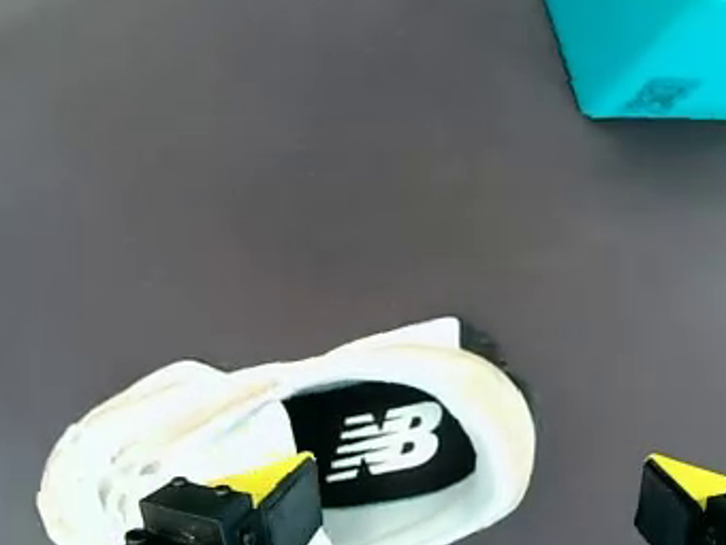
- which of point (x=218, y=116) and the smooth black insole at pixel (x=385, y=441) does the camera see from farther away
- Point (x=218, y=116).
- Let me know the depth of point (x=385, y=37). Give it in inches.
- Approx. 10.7 inches.
- The smooth black insole at pixel (x=385, y=441) and point (x=543, y=165): distance in inches?
- Approx. 7.2 inches.
- I want to know how far point (x=624, y=127) is from the camera. Give it in inches.
- Approx. 9.9 inches.
- If I'm looking through this camera, how far away is point (x=671, y=236) in inches?
- Approx. 9.5 inches.
- Please report the distance between the lens and point (x=244, y=281). Give it in inches.
- Approx. 10.1 inches.
- How far does the camera sit from point (x=112, y=240) in inches?
- Approx. 10.5 inches.
